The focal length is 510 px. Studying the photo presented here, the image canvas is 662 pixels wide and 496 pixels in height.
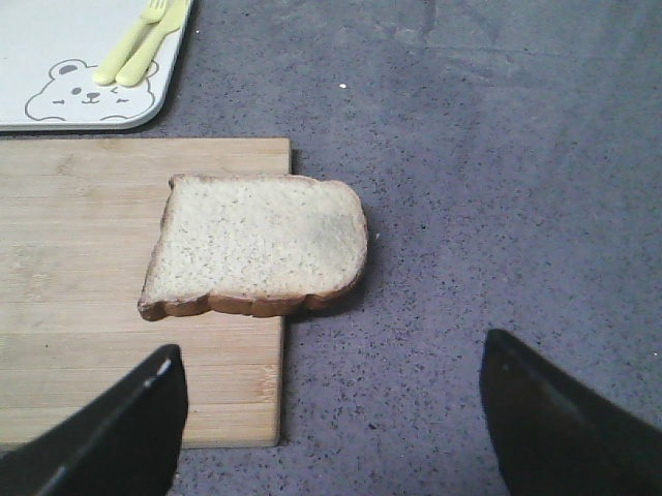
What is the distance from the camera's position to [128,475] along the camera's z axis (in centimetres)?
8.4

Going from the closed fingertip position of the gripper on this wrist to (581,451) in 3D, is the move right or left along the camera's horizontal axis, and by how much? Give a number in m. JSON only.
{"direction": "right", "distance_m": 0.033}

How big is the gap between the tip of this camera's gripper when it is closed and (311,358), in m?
0.20

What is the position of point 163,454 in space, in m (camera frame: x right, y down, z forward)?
(-0.031, 0.041, 0.097)

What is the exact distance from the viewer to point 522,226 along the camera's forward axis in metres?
0.38

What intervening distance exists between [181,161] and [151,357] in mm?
314

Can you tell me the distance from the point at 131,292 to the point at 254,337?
0.09 meters

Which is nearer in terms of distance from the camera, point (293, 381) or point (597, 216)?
point (293, 381)

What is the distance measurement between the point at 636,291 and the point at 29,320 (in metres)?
0.39

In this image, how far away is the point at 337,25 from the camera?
553mm

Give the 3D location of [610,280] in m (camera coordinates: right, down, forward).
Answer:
(0.192, 0.030, 0.349)

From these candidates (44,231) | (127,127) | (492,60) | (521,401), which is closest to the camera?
(521,401)

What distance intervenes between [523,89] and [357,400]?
1.116ft

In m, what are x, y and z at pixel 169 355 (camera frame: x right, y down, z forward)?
(-0.032, 0.024, 0.104)

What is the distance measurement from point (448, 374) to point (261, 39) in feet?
1.29

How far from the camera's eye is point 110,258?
1.127 ft

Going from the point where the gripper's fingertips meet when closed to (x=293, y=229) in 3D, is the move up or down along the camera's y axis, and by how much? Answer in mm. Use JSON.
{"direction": "up", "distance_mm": 36}

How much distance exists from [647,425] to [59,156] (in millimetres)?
426

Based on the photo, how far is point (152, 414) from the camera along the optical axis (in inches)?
3.64

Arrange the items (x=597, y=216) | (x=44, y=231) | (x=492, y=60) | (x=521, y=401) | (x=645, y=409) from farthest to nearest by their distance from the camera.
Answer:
(x=492, y=60) > (x=597, y=216) > (x=44, y=231) > (x=645, y=409) > (x=521, y=401)

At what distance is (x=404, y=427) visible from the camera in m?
0.29

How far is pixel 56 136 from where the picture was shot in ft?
1.44

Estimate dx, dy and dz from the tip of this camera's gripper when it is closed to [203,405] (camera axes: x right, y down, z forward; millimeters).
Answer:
(-72, 62, 166)

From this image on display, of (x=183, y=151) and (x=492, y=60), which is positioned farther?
(x=492, y=60)

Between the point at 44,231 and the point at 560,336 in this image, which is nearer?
the point at 560,336

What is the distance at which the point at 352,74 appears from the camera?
1.633 ft

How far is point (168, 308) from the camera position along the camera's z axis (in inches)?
12.13
